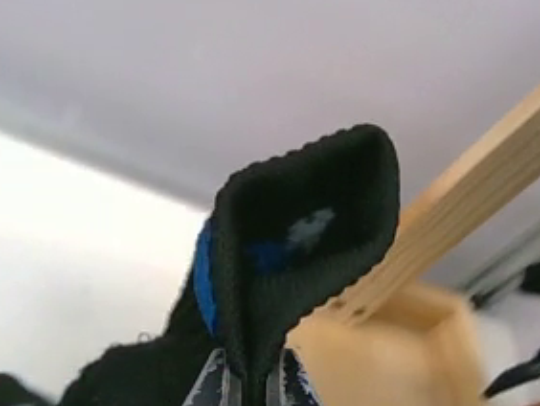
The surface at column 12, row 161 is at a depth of 0.55 metres.
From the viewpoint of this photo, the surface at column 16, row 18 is 0.56 metres away.
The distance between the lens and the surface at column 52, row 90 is 0.61 metres.
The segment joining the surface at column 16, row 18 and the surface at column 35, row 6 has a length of 0.02 metres.
